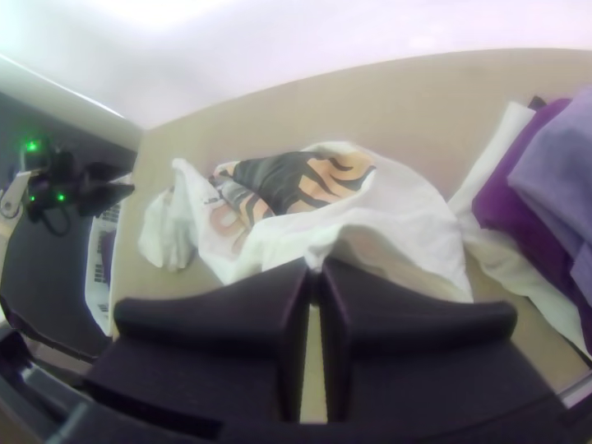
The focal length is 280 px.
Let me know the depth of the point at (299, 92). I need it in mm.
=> about 439 millimeters
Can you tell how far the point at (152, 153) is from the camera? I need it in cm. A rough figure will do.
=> about 72 centimeters
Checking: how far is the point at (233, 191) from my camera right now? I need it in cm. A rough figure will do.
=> about 36 centimeters
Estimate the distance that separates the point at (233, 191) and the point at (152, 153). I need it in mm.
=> about 508 millimeters
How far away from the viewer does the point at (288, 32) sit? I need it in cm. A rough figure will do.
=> about 46 centimeters
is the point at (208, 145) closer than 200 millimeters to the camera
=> no
